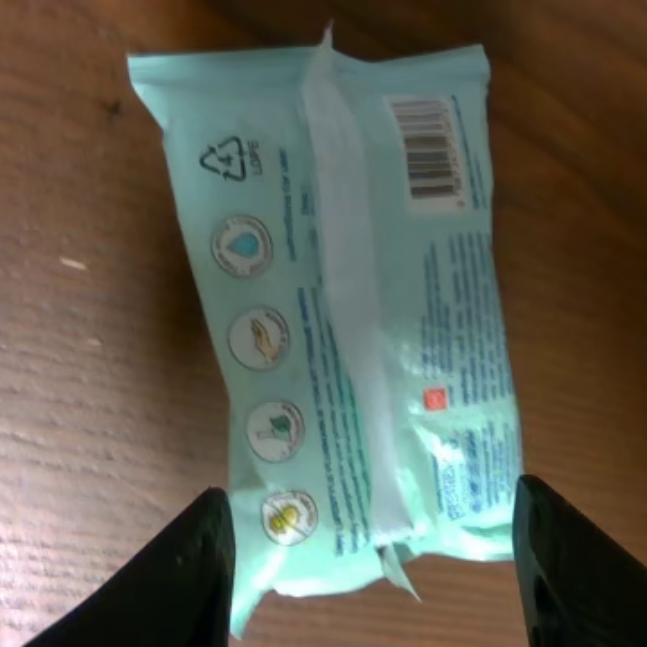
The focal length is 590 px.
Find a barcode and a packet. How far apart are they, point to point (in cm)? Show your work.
Barcode: pixel (423, 115), depth ~ 12.9 cm
Packet: pixel (331, 164), depth ~ 12.2 cm
Gap in the image plane ~ 2.4 cm
Depth gap = 12.9 - 12.2 = 0.7 cm
Total distance = sqrt(gap in the image plane**2 + depth gap**2) = sqrt(2.4**2 + 0.7**2) = 2.5 cm
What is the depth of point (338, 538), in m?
0.12
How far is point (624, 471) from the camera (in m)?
0.19
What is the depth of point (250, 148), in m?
0.12
